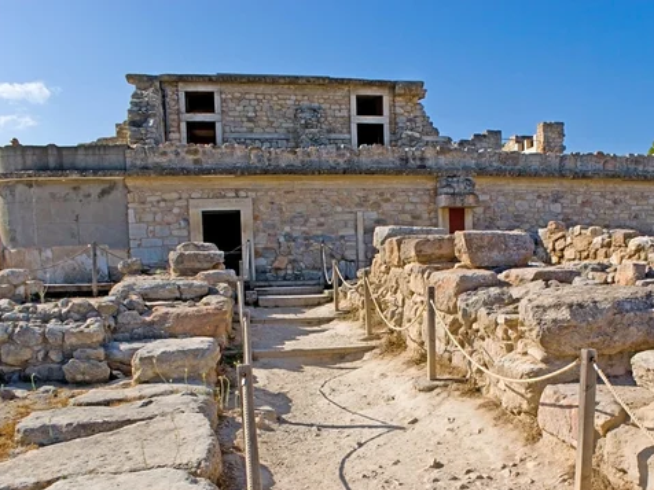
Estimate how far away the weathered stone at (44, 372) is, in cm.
548.8
